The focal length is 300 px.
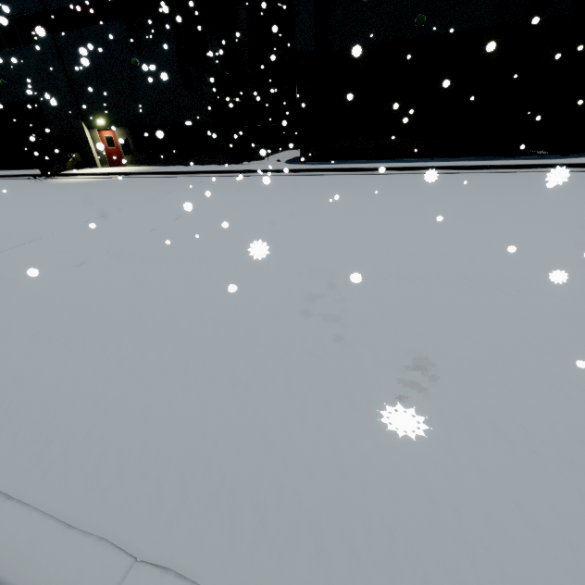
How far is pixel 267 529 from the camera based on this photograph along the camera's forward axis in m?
2.06

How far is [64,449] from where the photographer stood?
2.67m

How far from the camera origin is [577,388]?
2.90m

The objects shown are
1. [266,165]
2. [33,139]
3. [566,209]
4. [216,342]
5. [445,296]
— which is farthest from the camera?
[266,165]

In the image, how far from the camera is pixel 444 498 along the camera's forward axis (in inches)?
85.1

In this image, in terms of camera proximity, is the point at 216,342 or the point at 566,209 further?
the point at 566,209

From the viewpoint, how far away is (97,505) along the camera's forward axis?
2.26 meters

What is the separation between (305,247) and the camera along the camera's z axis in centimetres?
647

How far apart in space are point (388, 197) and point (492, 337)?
23.8ft

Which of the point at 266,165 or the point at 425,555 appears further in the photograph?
the point at 266,165

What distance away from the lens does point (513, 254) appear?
5.58 meters

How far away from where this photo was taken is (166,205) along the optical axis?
10930 millimetres

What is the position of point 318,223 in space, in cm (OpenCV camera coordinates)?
(70, -184, 789)

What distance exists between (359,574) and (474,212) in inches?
333

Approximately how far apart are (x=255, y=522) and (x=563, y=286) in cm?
526

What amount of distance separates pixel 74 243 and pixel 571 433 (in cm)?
989

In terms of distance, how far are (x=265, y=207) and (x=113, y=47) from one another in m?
16.5

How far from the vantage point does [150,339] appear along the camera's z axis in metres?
4.00

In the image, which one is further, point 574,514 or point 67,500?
point 67,500

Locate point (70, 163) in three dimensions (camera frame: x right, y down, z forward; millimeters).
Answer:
(-15427, -8994, 20500)

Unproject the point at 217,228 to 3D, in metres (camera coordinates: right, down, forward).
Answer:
(-2.05, -1.77, 8.09)

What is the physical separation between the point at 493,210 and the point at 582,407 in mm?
6726

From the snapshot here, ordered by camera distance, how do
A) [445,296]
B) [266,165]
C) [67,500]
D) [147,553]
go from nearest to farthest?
[147,553] → [67,500] → [445,296] → [266,165]
